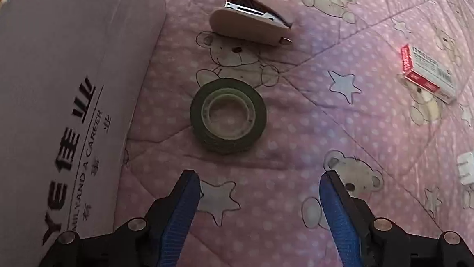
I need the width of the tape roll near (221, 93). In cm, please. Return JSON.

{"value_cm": 4.7}

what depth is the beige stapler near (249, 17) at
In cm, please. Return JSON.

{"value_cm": 17.0}

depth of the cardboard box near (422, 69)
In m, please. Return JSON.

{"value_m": 0.198}

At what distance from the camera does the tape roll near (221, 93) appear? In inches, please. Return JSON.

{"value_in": 6.3}

